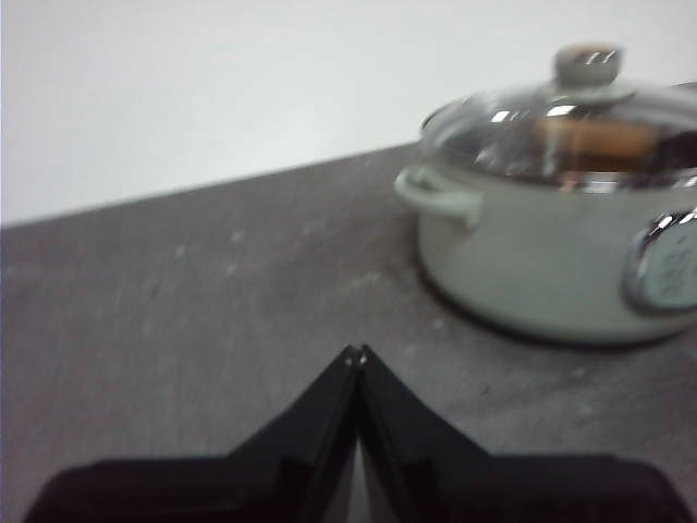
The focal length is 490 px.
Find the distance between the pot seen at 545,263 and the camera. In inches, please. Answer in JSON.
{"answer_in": 13}
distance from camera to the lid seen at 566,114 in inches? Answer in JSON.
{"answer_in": 14}
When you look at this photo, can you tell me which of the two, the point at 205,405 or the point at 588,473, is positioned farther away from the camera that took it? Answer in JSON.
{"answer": "point at 205,405"}
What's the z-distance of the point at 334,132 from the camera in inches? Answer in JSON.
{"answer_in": 30}
